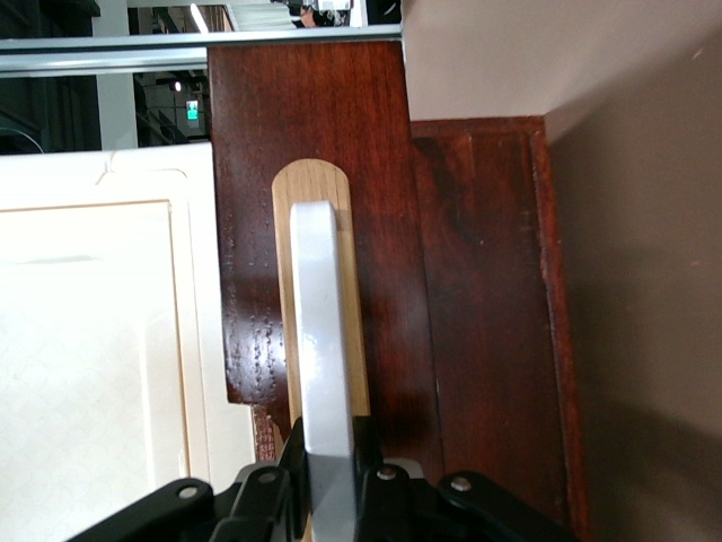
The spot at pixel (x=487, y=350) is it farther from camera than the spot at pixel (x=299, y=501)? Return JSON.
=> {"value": true}
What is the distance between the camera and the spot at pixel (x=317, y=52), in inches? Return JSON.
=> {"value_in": 6.8}
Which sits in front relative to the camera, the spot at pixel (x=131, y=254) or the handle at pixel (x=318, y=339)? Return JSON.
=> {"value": "handle at pixel (x=318, y=339)"}
